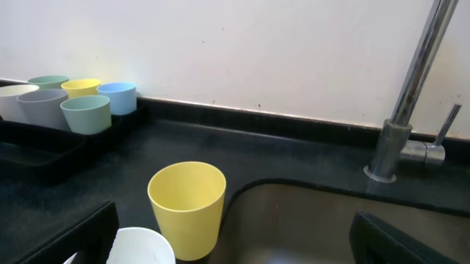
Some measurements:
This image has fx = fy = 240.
Do you need to move left to be aligned with the faucet?
1: No 2: Yes
Answer:
1
Fingertips: closer than 9 cm to the yellow cup at <186, 186>?
1: Yes 2: No
Answer:
2
How big is the sideways gap from the hand to the white cup at <141, 246>, and which way?
1: 9.2 cm right 2: 9.2 cm left
Answer:
2
